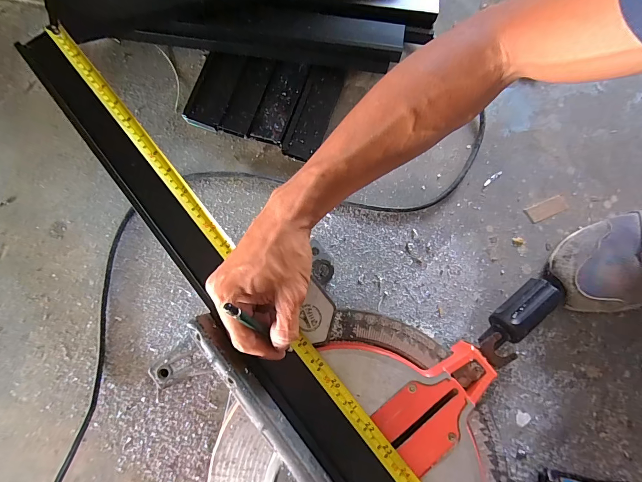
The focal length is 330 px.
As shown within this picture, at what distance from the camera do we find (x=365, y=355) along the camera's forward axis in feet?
1.14

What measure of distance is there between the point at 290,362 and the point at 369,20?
1.411 feet

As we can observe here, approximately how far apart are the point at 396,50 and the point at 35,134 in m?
0.50

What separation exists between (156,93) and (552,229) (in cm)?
57.2

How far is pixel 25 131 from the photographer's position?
0.46 m

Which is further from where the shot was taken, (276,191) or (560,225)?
(560,225)

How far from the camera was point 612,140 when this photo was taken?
465 millimetres

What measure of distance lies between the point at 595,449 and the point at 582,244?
24.8cm

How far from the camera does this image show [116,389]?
40.5cm

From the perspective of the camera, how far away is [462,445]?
1.108 feet

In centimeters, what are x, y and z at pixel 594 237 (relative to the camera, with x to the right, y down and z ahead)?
(33.0, -0.4, 40.3)

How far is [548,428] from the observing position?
40.5cm

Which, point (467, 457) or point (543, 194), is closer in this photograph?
point (467, 457)

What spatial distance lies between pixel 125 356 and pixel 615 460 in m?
0.61

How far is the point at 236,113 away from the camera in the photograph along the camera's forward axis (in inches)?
17.65

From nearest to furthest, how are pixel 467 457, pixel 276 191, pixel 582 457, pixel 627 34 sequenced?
pixel 627 34 → pixel 276 191 → pixel 467 457 → pixel 582 457

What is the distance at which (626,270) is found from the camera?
0.38 metres

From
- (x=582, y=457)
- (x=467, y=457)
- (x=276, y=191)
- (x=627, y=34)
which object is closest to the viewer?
(x=627, y=34)

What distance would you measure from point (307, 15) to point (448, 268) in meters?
0.38

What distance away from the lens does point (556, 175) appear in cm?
45.7

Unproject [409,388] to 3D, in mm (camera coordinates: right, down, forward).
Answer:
(91, 152, 344)

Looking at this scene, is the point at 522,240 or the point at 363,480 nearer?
the point at 363,480

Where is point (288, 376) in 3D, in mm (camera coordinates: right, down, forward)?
(-32, 132, 326)
